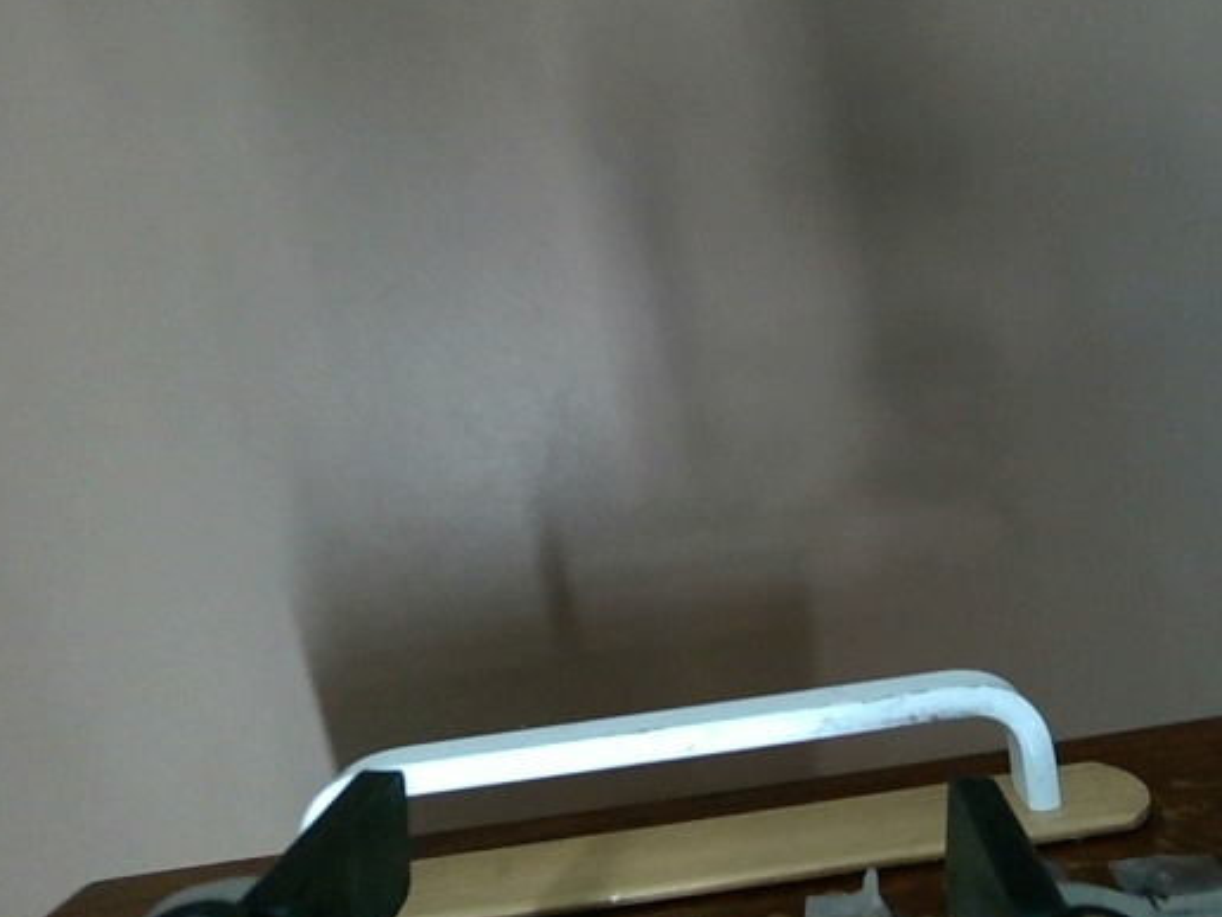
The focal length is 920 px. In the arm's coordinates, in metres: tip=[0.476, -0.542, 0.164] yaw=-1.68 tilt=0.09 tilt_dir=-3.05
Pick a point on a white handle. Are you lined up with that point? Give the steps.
White handle: pixel (867, 707)
Spot straight below the gripper: (699, 536)
Gap right in the image ~ 0.040 m
Gap up in the image ~ -0.003 m
Image right, in the arm's axes = (cos(yaw), sin(yaw)) = (cos(-1.68), sin(-1.68)) = (-0.109, -0.994)
Image up, in the arm's axes = (-sin(yaw), cos(yaw)) = (0.994, -0.109)
Move = gap right * image right + gap up * image up = 0.040 * (-0.109, -0.994) + (-0.003) * (0.994, -0.109) = (-0.007, -0.039) m
New position = tip + move = (0.476, -0.542) + (-0.007, -0.039) = (0.469, -0.581) m
Distance to move = sqrt((-0.007)**2 + (-0.039)**2) = 0.040 m
Lined up (within 0.02 m)? 0.040 >= 0.02, so no
